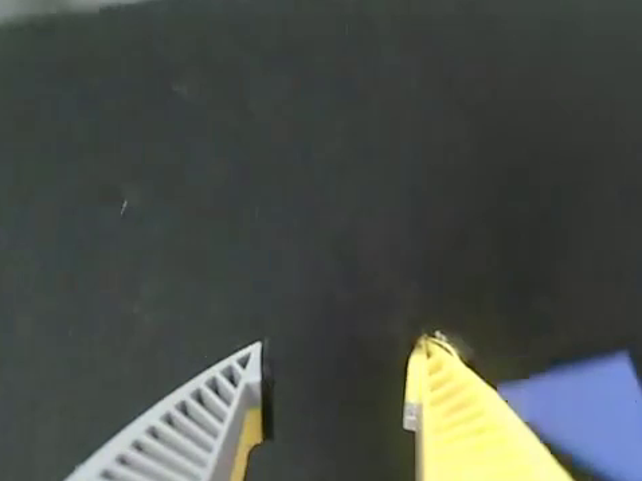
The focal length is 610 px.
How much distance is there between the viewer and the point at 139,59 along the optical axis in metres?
0.205

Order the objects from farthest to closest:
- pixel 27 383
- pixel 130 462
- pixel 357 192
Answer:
pixel 357 192 → pixel 27 383 → pixel 130 462

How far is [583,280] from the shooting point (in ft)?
0.608

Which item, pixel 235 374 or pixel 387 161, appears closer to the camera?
pixel 235 374

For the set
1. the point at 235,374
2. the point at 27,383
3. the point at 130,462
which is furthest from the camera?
the point at 27,383

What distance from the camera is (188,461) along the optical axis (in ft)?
0.305

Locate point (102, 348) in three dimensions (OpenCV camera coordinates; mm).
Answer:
(-62, 31, 171)

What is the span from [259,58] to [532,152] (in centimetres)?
9.5

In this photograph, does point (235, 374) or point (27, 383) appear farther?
point (27, 383)

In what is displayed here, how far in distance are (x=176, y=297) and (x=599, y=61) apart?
15.9 centimetres

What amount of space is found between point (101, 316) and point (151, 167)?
0.049 meters

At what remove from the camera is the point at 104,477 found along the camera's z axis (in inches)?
3.50

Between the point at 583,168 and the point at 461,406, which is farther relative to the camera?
the point at 583,168

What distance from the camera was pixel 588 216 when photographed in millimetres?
193

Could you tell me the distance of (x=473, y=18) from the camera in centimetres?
21.8

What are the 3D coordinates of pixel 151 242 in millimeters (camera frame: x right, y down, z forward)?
(-51, 1, 183)

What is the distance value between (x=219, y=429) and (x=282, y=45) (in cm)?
14.7

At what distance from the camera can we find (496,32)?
21.5 cm

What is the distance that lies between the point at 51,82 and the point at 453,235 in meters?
0.139

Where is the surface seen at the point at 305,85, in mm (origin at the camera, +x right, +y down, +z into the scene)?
(-5, -52, 206)

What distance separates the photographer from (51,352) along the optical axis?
169 mm

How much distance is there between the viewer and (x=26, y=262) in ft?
0.586

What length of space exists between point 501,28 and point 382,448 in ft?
0.476
